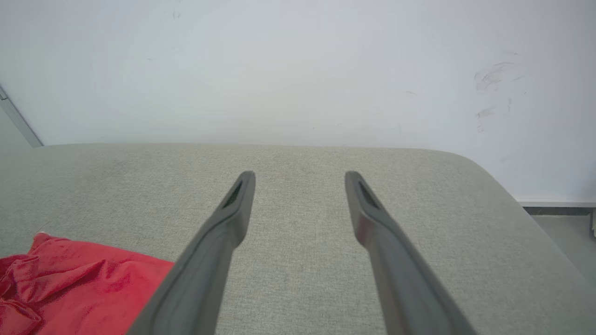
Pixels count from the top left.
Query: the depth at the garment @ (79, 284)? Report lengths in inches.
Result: 9 inches
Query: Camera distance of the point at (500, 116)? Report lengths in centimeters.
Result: 57 centimeters
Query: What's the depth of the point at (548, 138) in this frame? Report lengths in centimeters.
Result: 59 centimeters
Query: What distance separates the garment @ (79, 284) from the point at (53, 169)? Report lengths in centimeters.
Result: 36 centimeters
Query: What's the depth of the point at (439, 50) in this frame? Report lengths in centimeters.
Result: 50 centimeters
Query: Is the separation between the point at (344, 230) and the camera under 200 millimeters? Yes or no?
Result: No
